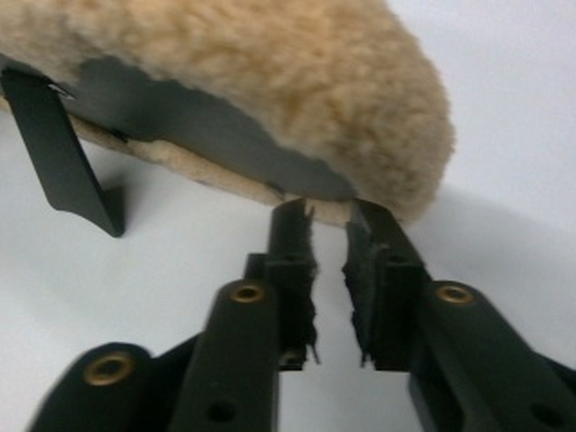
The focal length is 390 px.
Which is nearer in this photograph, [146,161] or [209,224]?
[209,224]

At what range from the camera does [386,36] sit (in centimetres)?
6.1

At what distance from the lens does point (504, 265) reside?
148 mm

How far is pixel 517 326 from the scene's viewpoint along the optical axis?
0.449ft

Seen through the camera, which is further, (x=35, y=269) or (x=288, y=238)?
(x=35, y=269)

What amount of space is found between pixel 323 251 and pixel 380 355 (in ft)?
0.28

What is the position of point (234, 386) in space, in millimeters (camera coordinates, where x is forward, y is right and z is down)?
(51, -7, 22)

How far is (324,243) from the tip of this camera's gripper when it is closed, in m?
0.05

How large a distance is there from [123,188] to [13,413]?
0.11 m

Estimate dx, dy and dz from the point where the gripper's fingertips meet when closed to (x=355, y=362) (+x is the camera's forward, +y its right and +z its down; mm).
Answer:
(28, 15, 46)

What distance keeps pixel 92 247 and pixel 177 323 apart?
2.44 inches

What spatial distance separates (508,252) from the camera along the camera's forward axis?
5.92 inches

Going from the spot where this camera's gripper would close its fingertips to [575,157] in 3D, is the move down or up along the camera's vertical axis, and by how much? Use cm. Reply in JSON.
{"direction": "up", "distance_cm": 3.1}

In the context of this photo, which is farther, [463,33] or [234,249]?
[463,33]

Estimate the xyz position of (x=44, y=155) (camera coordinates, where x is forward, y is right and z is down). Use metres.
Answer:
(0.175, -0.109, -0.027)

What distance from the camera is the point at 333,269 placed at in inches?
6.28

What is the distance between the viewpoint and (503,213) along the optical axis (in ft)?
0.52

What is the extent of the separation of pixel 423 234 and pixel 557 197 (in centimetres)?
5.6

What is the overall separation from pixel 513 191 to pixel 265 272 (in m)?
0.13

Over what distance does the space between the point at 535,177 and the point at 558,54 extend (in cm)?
7.9

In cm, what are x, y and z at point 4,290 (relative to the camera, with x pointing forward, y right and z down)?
(18.3, -13.3, 3.5)

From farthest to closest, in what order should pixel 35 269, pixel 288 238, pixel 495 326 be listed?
pixel 35 269 > pixel 288 238 > pixel 495 326

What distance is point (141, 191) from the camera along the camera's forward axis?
19.9 cm

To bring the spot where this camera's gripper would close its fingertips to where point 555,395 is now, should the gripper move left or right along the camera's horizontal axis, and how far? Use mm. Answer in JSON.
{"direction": "right", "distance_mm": 24}

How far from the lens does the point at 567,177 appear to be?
0.530ft

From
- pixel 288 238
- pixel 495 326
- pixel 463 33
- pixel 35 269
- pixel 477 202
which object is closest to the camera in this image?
pixel 495 326

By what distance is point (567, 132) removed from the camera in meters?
0.17
